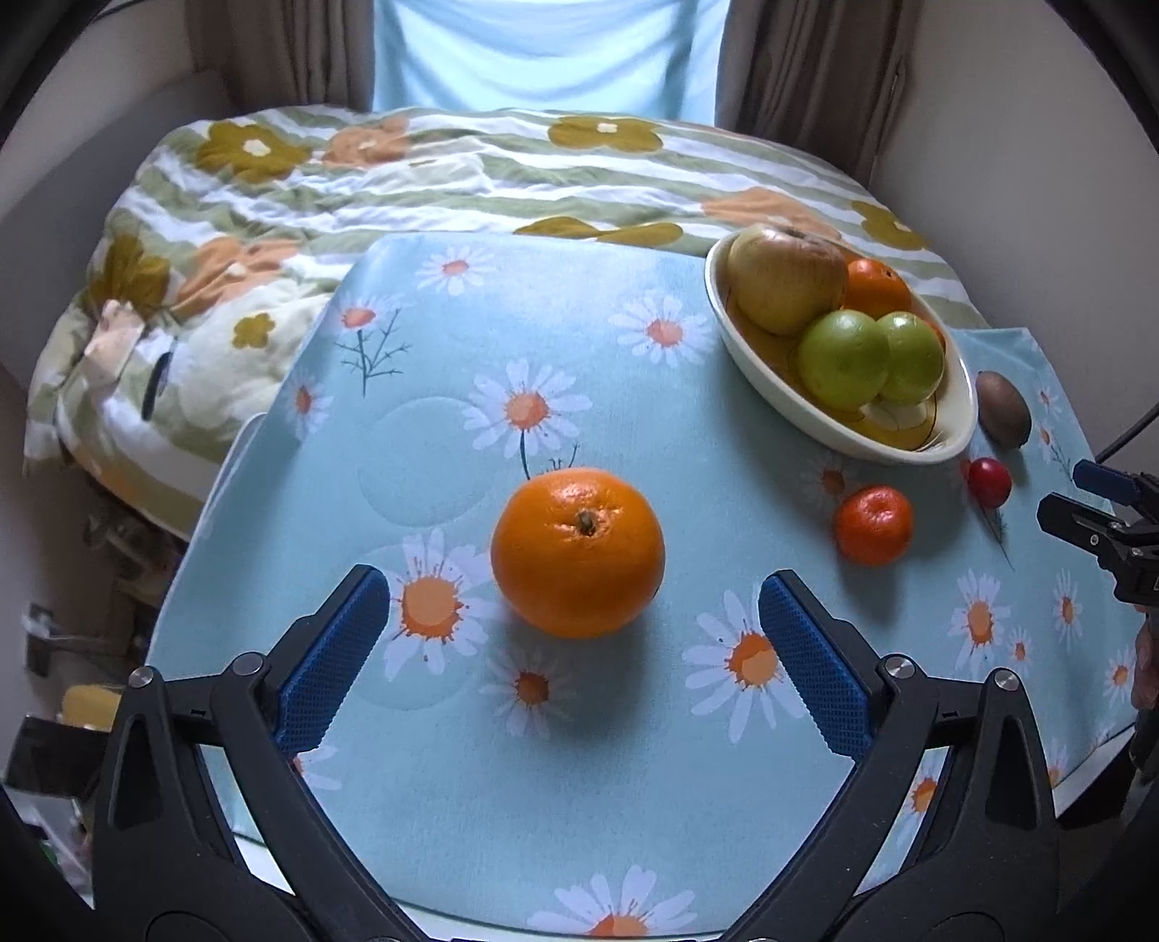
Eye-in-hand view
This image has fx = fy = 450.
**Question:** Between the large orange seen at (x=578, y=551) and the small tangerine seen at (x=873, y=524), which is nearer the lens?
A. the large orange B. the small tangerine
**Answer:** A. the large orange

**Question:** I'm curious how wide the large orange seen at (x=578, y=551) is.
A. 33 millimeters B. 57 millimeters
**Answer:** B. 57 millimeters

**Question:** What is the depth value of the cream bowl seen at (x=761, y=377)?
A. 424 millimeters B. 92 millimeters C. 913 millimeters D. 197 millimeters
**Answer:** D. 197 millimeters

